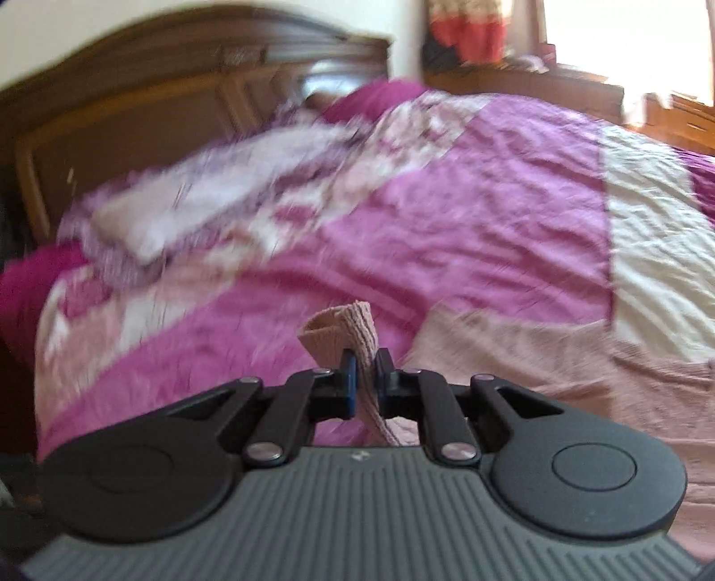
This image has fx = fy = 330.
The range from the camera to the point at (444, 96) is 45.1 inches.
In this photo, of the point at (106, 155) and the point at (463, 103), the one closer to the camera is the point at (106, 155).
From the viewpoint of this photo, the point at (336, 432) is 8.8 inches away.
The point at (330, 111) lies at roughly 41.5 inches from the camera.
